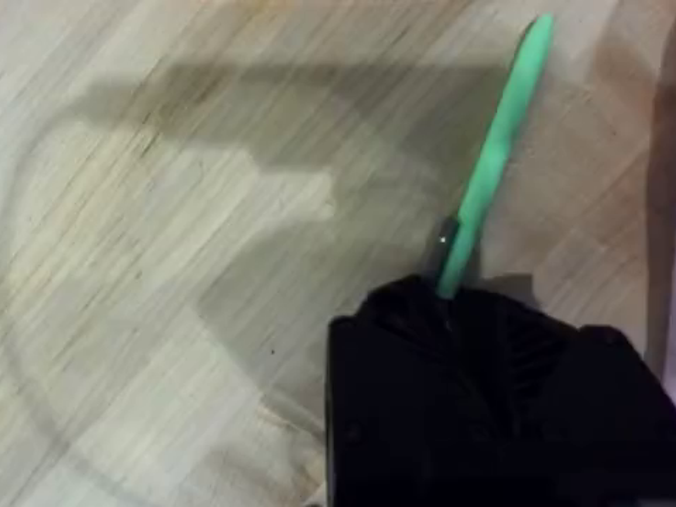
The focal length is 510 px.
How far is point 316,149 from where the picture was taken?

around 20.1 cm

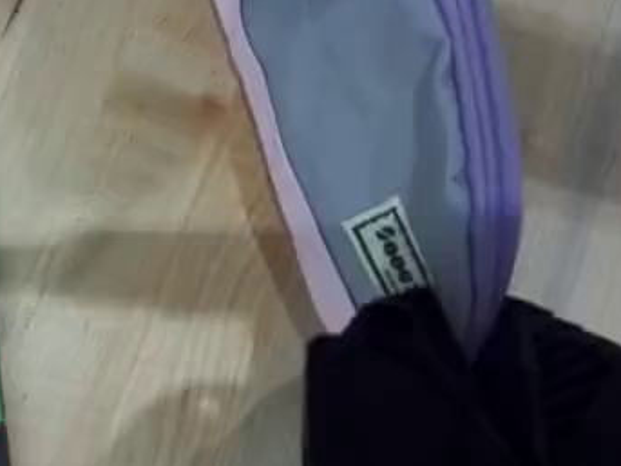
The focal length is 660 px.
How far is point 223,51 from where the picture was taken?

around 26.8 cm

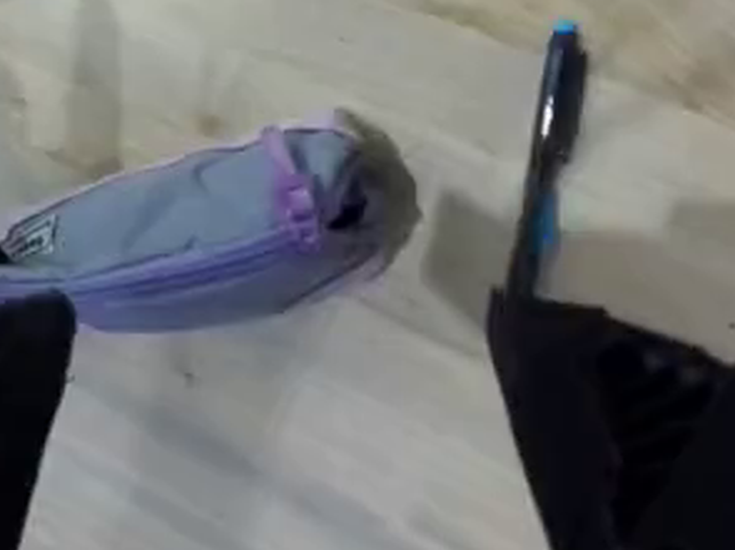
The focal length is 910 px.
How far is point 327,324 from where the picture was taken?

around 44.2 cm

